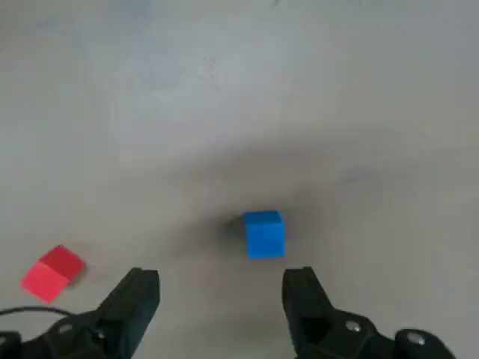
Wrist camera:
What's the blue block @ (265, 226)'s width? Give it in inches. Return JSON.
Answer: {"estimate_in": 1.4}
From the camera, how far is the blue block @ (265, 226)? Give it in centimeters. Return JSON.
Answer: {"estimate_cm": 27.2}
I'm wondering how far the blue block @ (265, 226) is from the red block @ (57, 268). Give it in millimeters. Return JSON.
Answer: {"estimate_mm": 206}
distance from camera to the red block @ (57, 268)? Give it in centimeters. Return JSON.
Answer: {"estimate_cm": 27.9}
